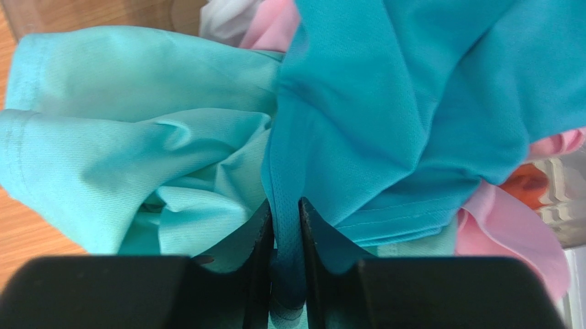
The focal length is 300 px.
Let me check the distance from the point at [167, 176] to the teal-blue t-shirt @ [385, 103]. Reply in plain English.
The real-world distance between the point at [167, 176] and the teal-blue t-shirt @ [385, 103] is approximately 12.7 centimeters.
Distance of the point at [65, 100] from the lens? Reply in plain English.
The range from the camera to the point at [65, 100] is 17.9 centimeters.
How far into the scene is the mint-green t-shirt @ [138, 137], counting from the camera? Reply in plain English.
In camera coordinates, the mint-green t-shirt @ [138, 137] has a depth of 15.4 centimeters.
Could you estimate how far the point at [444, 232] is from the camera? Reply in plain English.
The estimated depth of the point at [444, 232] from the camera is 17.8 centimeters.
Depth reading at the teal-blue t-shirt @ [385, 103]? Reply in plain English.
The camera is separated from the teal-blue t-shirt @ [385, 103] by 16.9 centimeters.
